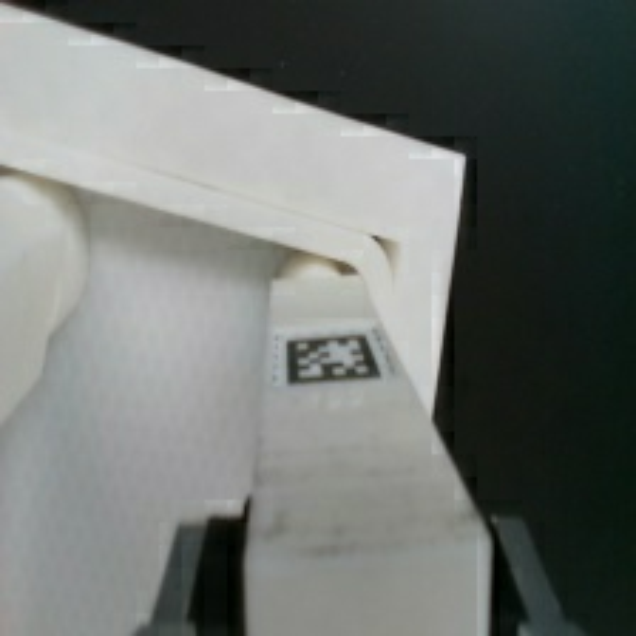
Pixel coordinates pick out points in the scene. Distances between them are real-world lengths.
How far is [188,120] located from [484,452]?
0.491ft

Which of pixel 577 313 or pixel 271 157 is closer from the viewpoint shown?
pixel 271 157

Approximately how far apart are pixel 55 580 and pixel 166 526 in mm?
47

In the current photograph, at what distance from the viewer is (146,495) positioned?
0.614 ft

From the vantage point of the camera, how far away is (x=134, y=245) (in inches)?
6.84

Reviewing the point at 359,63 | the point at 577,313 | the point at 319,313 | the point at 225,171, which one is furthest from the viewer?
the point at 577,313

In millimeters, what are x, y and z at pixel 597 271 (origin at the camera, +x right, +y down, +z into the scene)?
(122, -10, 200)

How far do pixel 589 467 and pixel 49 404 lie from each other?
23.7cm

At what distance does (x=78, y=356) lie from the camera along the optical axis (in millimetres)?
177

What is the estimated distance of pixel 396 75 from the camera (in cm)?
17.9

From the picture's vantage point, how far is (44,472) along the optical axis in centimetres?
18.1

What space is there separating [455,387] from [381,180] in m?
0.07

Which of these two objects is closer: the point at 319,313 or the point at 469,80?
the point at 319,313

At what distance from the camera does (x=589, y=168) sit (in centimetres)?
19.4

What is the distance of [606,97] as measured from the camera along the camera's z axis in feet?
0.62

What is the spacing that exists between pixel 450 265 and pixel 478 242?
0.04 m

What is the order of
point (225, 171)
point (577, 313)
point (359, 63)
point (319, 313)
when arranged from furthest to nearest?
point (577, 313), point (359, 63), point (225, 171), point (319, 313)

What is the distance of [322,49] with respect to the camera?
174 millimetres

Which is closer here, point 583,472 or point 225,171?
point 225,171

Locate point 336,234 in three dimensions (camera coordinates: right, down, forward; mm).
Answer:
(5, -15, 155)

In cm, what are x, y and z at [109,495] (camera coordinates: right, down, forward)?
(-8.8, 4.2, 18.5)

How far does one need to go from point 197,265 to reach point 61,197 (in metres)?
0.05

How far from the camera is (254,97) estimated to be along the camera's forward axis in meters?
0.14
